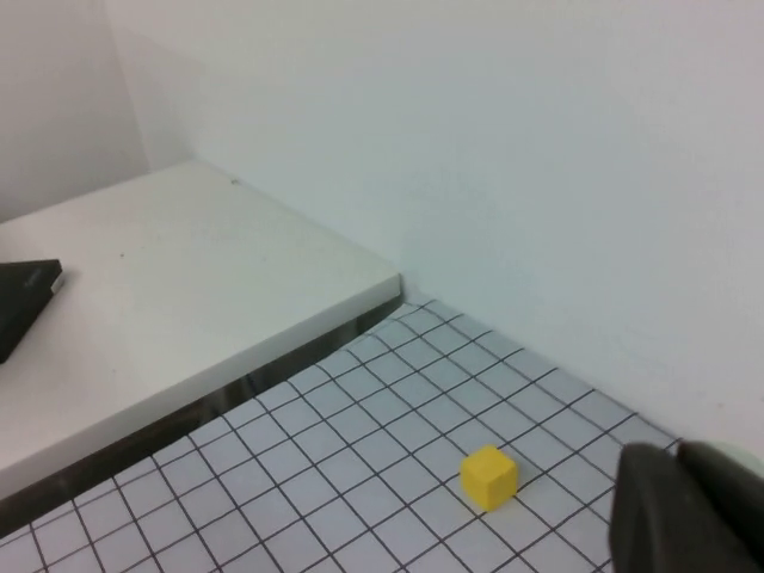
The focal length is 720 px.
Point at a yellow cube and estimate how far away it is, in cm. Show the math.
Location: (490, 472)
Edge pixels: (469, 456), (509, 497)
Apparent size = sqrt((509 - 469)^2 + (497 - 456)^2) = 57 px
Physical size ≈ 4.8 cm
Distance from the camera = focal length * physical size / apparent size = 720 * 4.8 / 57 = 60.6 cm
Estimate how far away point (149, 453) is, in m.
0.78
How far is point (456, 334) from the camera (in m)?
0.80
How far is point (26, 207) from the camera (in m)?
1.25
